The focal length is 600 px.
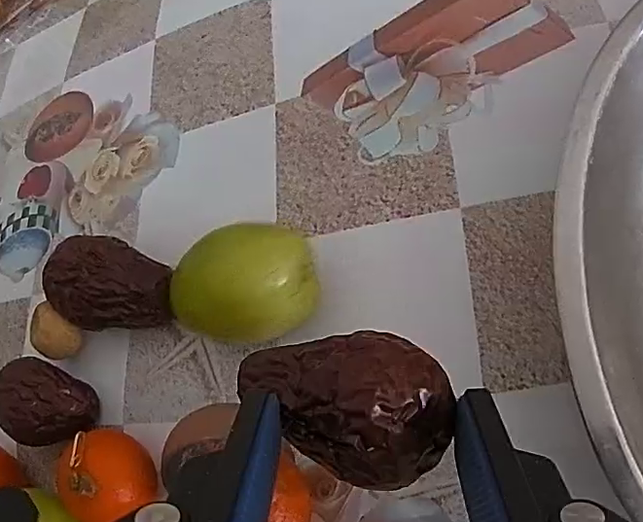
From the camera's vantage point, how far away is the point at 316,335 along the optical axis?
19.5 cm

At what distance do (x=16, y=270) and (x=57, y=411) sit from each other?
10.3 centimetres

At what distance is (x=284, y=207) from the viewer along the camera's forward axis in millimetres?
218

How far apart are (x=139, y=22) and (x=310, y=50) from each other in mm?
117

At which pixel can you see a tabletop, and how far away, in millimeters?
[218,52], 258 millimeters

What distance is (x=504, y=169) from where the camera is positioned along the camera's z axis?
0.188m

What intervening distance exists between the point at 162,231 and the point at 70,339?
58 mm

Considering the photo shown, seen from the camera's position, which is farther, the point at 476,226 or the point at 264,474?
the point at 476,226

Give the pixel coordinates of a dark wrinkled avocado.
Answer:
[353, 410]

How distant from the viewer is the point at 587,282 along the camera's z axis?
0.135m

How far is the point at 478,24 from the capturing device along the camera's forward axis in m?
0.208

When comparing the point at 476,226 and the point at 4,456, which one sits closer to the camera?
the point at 476,226

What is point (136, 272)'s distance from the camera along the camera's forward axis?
0.207m

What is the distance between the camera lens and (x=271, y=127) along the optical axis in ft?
0.764

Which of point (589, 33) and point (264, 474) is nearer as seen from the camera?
point (264, 474)

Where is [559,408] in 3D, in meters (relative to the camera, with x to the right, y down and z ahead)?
(0.067, 0.042, 0.156)

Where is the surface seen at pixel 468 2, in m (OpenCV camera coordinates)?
(0.056, -0.101, 0.211)

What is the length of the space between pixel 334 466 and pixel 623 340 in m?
0.080

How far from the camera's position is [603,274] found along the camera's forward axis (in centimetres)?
14.2
